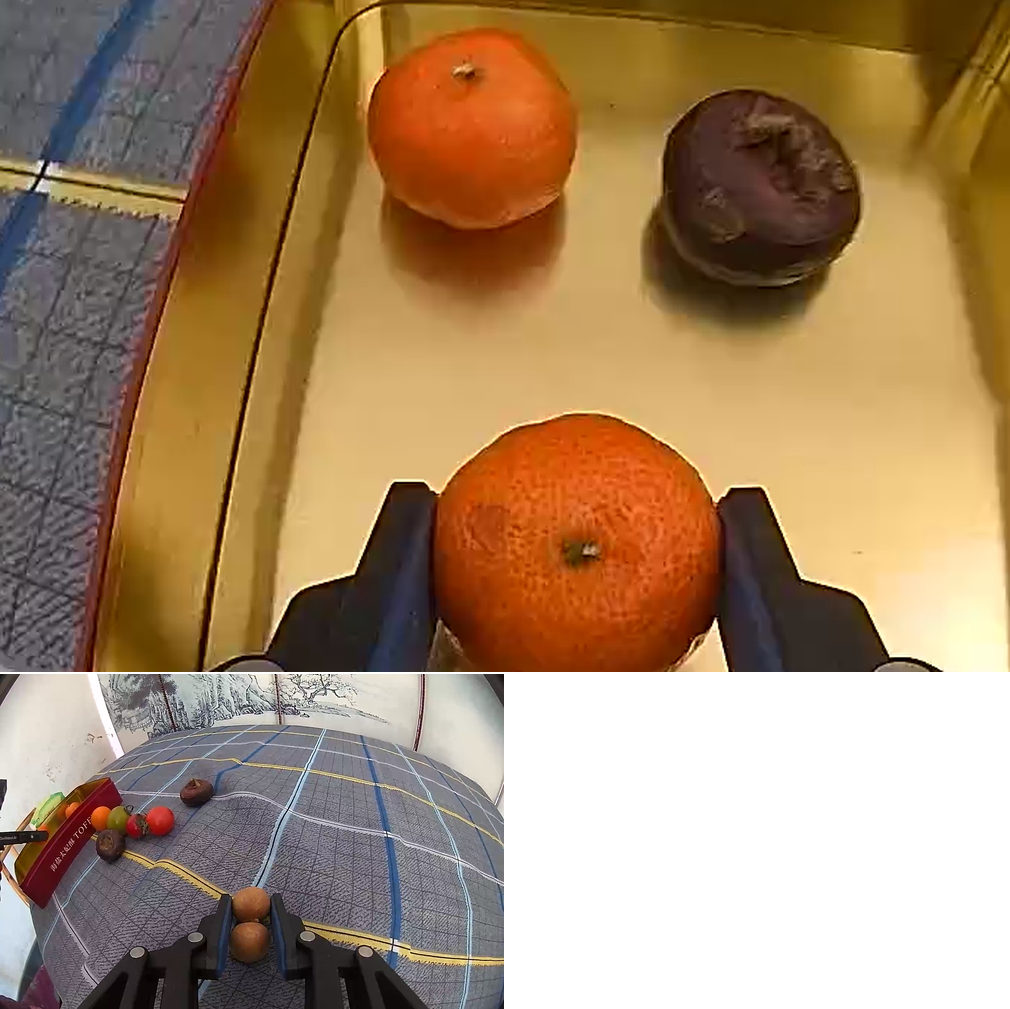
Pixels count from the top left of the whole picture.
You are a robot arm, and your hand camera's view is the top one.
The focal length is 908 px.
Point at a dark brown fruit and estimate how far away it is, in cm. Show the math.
Position in the image: (761, 189)
Opposite edges: (661, 187), (860, 192)
Apparent size = √((860 - 661)² + (192 - 187)²) = 199 px
Real size ≈ 4.1 cm
Distance from the camera = focal length · real size / apparent size = 908 · 4.1 / 199 = 18.7 cm
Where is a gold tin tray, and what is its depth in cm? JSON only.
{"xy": [879, 396], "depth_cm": 17.8}
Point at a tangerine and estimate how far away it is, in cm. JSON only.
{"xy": [577, 558], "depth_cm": 10.3}
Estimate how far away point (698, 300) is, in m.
0.19
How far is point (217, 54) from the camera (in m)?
0.21
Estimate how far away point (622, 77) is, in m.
0.21
